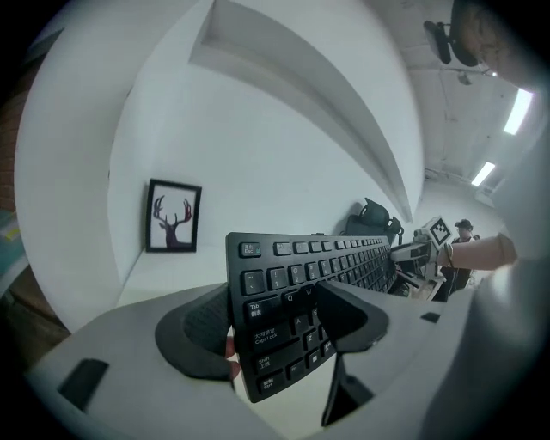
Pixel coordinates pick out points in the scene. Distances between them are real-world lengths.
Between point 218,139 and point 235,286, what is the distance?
0.410 metres

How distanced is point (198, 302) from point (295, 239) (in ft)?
0.292

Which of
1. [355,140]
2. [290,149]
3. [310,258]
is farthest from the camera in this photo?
[355,140]

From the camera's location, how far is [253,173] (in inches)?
16.83

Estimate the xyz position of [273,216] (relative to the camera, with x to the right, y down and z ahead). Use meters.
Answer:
(-0.007, -0.010, 0.525)

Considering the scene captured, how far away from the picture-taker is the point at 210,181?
367 millimetres

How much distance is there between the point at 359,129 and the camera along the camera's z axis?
566mm

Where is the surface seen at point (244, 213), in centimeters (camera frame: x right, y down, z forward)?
(-11.2, -2.1, 45.8)

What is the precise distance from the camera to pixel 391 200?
131.1 centimetres

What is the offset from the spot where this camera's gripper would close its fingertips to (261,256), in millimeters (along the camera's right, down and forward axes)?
(-19, -23, -8)

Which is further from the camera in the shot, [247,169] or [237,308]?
[247,169]

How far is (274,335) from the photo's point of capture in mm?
84

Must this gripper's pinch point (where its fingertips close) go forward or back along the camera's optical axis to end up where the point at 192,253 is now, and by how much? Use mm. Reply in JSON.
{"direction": "forward", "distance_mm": 248}

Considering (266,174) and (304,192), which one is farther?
(304,192)

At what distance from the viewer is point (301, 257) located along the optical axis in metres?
0.113

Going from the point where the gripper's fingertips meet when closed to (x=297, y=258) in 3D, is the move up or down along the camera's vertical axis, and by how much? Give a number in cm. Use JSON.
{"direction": "up", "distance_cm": 1.9}

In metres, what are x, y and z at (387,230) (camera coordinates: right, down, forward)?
(1.128, 0.115, 1.072)

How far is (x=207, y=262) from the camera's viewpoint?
388mm

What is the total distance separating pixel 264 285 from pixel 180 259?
14.67 inches

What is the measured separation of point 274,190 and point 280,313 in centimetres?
44.1

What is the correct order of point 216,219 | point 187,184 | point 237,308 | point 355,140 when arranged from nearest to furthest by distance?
point 237,308
point 187,184
point 216,219
point 355,140

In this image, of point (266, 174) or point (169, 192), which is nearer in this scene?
point (169, 192)

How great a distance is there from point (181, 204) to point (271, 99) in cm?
46.4

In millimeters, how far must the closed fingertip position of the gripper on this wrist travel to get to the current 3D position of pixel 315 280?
30

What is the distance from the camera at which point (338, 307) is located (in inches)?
2.92

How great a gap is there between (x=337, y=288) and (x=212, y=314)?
0.088 m

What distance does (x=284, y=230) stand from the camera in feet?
1.900
